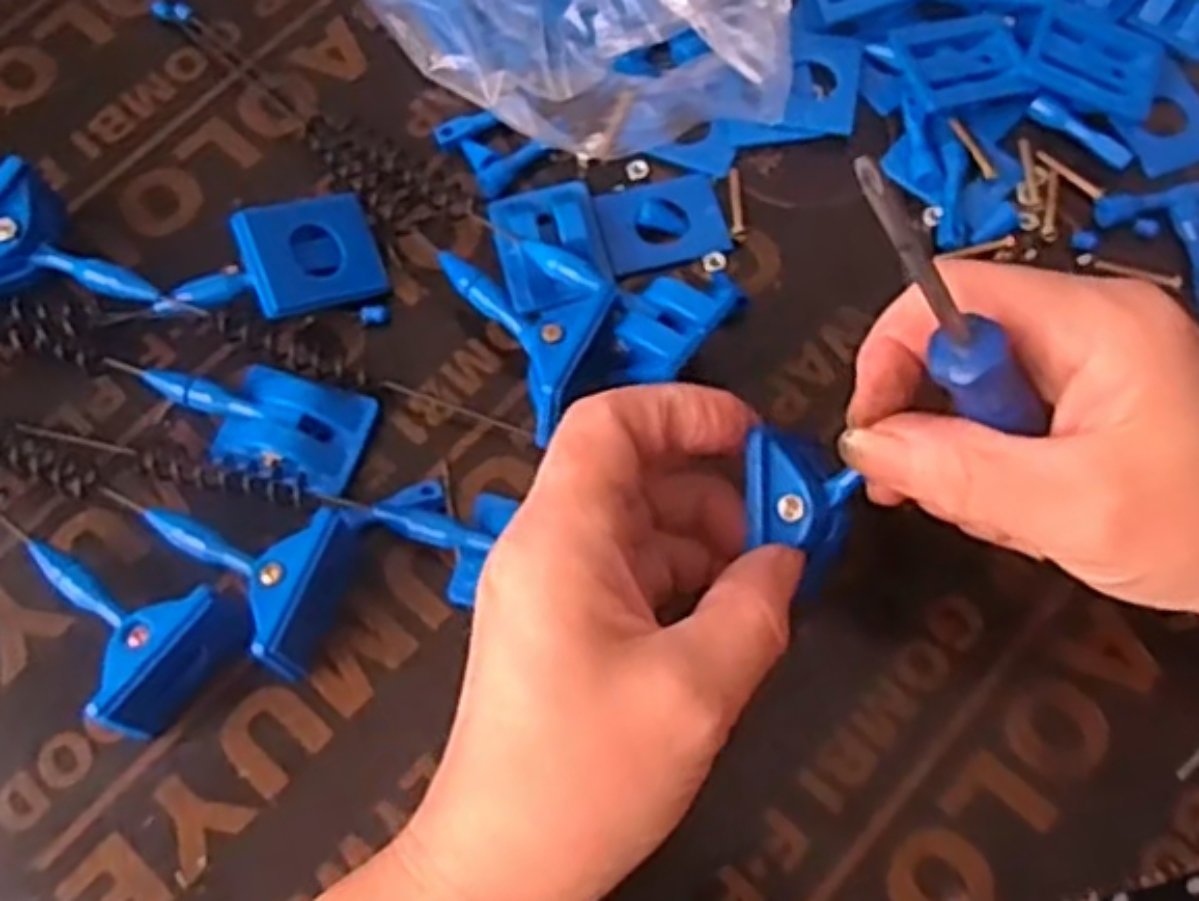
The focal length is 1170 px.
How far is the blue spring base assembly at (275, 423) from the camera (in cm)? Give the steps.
Edges: (139, 375), (367, 447)
True span ≈ 7.4 cm
Apparent span = √((367 − 139)² + (447 − 375)²) = 239 px
Depth = focal length × true span / apparent span = 1170 × 7.4 / 239 = 36.2 cm
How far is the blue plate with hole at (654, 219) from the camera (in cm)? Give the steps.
Edges: (602, 241), (722, 210)
True span ≈ 4.2 cm
Apparent span = √((722 − 602)² + (241 − 210)²) = 124 px
Depth = focal length × true span / apparent span = 1170 × 4.2 / 124 = 39.6 cm
